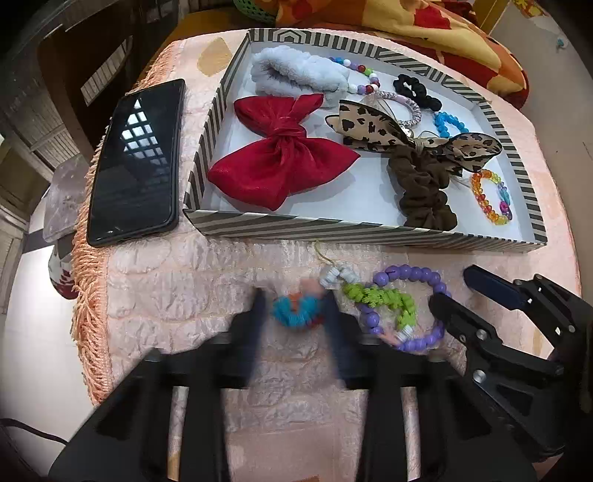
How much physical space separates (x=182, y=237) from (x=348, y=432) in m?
0.16

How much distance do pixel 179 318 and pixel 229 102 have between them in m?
0.15

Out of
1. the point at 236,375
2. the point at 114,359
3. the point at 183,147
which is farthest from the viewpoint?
the point at 183,147

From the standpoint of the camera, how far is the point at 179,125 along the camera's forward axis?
0.14 meters

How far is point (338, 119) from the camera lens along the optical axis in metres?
0.13

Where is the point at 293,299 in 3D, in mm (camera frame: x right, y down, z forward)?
(0, 31, 123)

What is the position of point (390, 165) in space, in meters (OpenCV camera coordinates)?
(0.070, -0.055, 0.147)

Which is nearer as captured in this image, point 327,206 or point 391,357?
point 391,357

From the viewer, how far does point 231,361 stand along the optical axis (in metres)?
0.07

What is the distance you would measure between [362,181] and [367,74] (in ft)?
0.51

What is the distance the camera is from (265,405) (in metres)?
0.10

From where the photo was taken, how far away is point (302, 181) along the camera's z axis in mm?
122

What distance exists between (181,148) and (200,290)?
0.341ft

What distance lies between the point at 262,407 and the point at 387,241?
12.0 cm

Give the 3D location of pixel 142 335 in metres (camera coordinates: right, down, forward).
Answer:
(-0.088, 0.054, 0.104)

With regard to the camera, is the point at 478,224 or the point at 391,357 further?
the point at 478,224

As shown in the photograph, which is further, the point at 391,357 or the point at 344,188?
the point at 344,188

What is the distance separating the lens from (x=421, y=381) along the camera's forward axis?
6.3cm

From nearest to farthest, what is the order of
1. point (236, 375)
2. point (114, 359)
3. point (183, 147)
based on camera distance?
point (236, 375)
point (114, 359)
point (183, 147)

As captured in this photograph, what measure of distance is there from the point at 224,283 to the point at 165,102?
0.16 m

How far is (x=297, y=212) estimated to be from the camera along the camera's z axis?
5.39 inches

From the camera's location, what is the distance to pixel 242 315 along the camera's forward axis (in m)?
0.10

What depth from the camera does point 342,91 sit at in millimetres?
149
